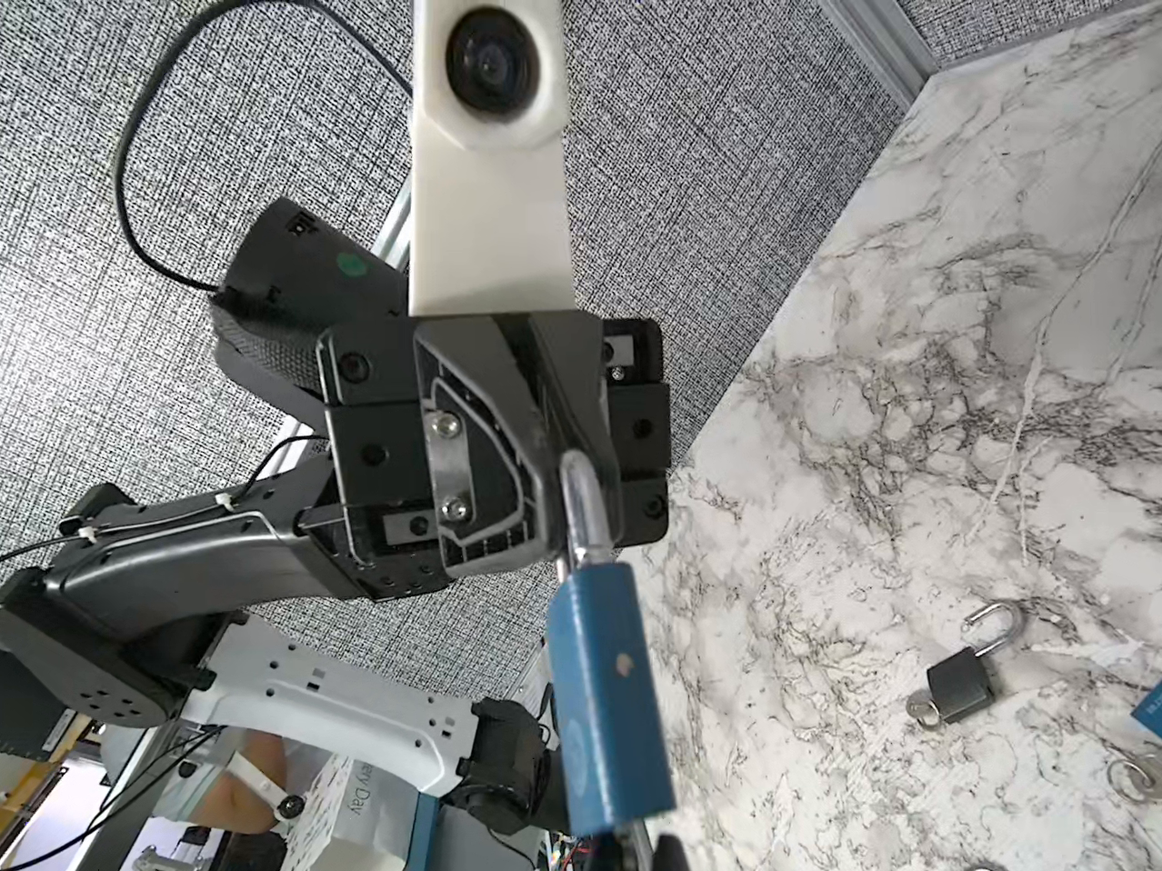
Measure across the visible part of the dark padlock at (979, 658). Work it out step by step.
Physical size: about 7.9 cm
Edge pixels: (928, 727), (1018, 607)
Size in pixels = sqrt((1018 - 928)^2 + (727 - 607)^2) = 150 px
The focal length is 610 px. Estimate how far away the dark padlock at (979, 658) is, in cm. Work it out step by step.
Distance = focal length * physical size / size in pixels = 610 * 7.9 / 150 = 32.1 cm
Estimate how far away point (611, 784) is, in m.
0.080
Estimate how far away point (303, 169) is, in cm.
60.8
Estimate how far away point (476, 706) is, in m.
0.508
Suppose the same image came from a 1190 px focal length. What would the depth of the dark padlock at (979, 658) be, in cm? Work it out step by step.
Distance = focal length * physical size / size in pixels = 1190 * 7.9 / 150 = 62.7 cm
